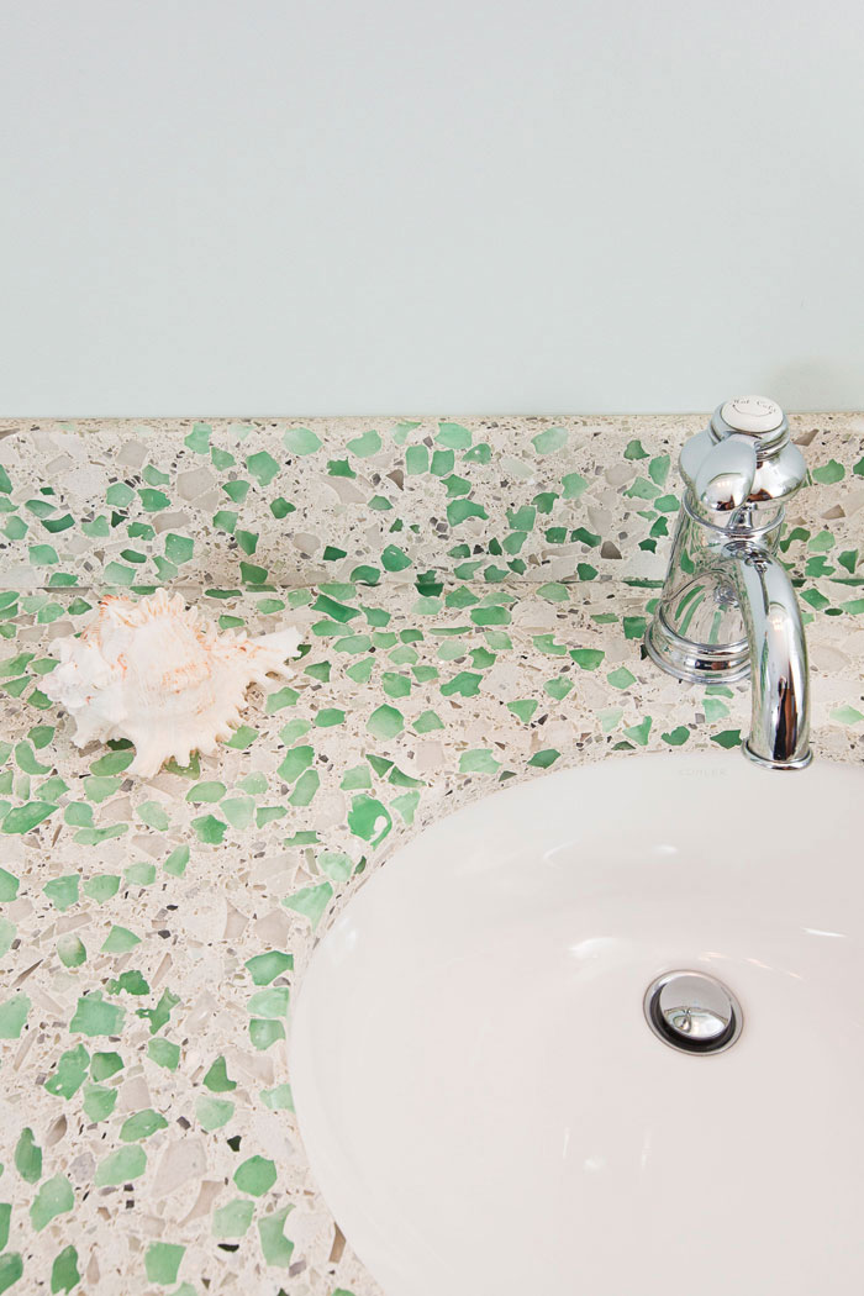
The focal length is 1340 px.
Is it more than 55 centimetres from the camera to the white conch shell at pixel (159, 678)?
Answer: Yes.
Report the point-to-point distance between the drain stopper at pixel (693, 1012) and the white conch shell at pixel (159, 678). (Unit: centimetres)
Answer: Somewhere around 35.5 centimetres.
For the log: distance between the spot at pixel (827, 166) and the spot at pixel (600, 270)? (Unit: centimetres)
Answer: approx 13.4 centimetres
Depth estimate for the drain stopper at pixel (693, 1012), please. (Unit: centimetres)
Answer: 76.0 centimetres or so.
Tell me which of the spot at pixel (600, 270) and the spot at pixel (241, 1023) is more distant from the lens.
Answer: Looks like the spot at pixel (600, 270).
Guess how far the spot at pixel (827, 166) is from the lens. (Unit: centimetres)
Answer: It's about 73.6 centimetres away.
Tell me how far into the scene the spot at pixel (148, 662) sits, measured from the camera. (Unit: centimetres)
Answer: It's roughly 74.2 centimetres from the lens.
